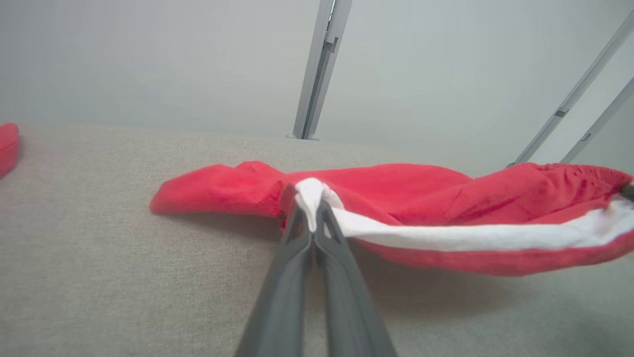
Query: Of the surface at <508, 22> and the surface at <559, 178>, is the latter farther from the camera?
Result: Nope.
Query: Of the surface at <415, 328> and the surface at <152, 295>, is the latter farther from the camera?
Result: Nope.
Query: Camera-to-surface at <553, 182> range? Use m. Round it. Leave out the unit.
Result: 0.18
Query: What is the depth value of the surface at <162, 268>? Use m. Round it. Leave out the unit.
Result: 0.17
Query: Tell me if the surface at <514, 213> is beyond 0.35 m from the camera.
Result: Nope.
